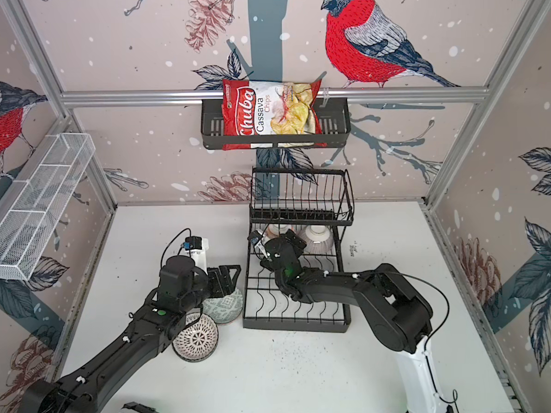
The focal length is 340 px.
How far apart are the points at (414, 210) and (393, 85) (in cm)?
47.1
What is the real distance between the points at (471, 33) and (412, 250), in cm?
61.6
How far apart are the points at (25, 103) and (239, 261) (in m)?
0.707
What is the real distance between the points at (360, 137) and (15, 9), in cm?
96.1
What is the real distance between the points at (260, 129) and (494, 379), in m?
0.871
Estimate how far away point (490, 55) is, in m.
0.876
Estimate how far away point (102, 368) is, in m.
0.485
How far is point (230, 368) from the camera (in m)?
0.863
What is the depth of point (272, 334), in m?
0.907
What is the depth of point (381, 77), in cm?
93.5
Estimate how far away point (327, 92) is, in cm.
91.4
